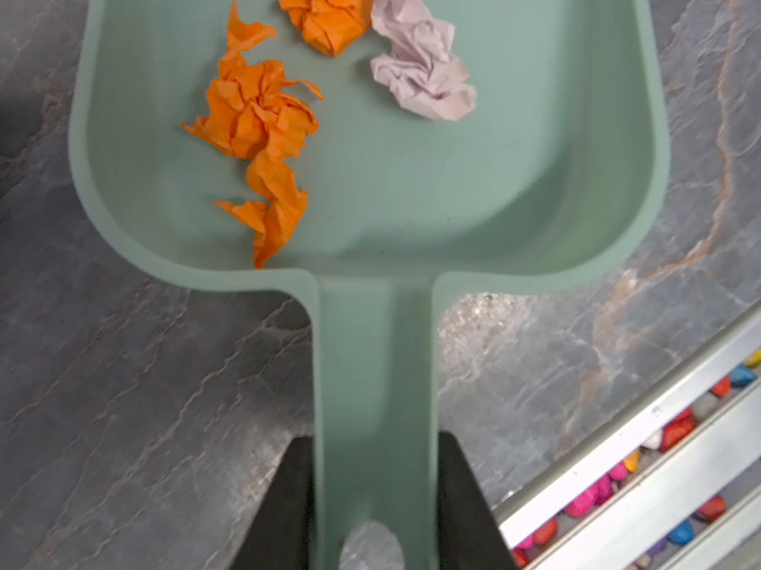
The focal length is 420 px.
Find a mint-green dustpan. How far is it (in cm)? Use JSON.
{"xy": [531, 150], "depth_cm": 12.8}
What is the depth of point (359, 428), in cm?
8.1
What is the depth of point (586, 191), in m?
0.12
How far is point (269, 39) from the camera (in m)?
0.13
